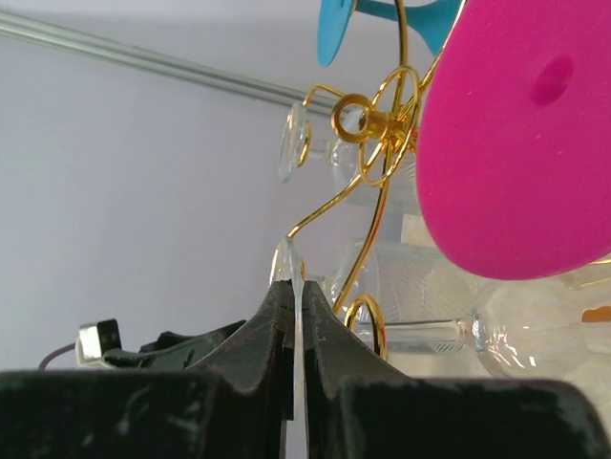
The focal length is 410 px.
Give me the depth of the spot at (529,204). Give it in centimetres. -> It's about 6.9 centimetres away.
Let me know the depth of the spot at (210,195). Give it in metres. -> I'd estimate 0.834 metres.
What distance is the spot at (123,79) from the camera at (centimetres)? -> Depth: 82.0 centimetres.
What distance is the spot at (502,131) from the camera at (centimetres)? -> It's roughly 8.0 centimetres from the lens.
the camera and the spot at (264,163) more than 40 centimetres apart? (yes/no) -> yes
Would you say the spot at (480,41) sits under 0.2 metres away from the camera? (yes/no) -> yes
